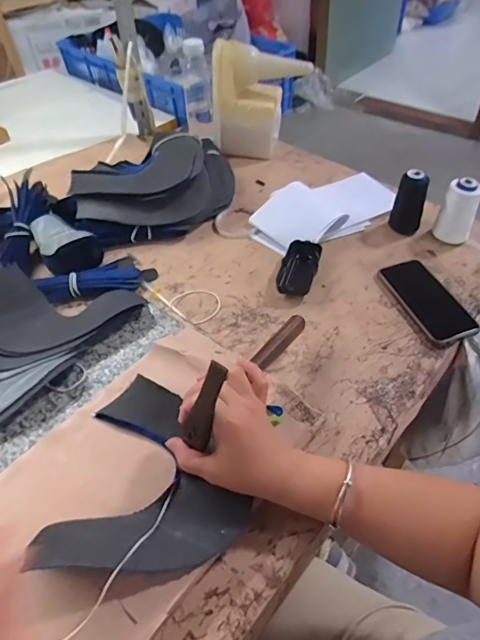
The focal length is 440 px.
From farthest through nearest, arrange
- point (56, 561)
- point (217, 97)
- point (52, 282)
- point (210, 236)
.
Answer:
1. point (217, 97)
2. point (210, 236)
3. point (52, 282)
4. point (56, 561)

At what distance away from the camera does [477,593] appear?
378mm

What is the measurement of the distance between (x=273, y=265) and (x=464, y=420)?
0.375 meters

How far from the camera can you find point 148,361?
21.11 inches

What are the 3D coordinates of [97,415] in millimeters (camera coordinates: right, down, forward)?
(-155, 104, 501)

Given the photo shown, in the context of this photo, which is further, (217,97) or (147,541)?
(217,97)

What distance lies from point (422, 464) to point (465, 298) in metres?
0.320

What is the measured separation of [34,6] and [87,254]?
70.32 inches

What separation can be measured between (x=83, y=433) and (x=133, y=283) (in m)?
0.244

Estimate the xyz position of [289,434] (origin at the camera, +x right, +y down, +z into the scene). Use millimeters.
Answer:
(54, 122, 480)

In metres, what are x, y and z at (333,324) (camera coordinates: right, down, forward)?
(0.130, 0.006, 0.605)

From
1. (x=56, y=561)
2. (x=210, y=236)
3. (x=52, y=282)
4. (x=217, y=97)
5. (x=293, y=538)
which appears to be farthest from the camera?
(x=217, y=97)

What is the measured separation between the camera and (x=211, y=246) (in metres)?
0.729

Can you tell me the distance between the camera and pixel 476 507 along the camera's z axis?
378mm

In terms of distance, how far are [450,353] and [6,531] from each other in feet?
1.676

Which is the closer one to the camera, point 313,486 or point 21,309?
point 313,486

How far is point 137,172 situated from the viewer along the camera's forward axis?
0.726 metres

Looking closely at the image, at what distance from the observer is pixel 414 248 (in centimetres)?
69.7

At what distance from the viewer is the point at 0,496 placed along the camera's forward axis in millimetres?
443

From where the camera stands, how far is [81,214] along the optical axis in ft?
2.339

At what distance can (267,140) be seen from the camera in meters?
0.879

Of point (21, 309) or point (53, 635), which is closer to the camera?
point (53, 635)

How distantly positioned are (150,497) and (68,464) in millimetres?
95
